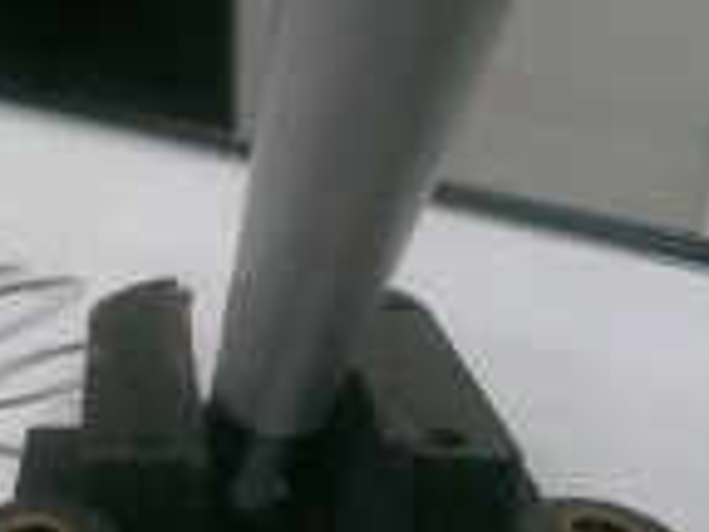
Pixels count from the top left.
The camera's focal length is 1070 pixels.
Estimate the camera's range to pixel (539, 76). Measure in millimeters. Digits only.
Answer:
1572
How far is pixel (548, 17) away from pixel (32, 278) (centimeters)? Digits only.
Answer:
145.1
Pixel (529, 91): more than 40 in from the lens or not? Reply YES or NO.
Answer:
YES.
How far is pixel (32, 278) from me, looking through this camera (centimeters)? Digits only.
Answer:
15.4
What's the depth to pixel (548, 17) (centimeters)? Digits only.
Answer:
153.4
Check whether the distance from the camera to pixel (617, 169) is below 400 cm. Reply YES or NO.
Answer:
YES.
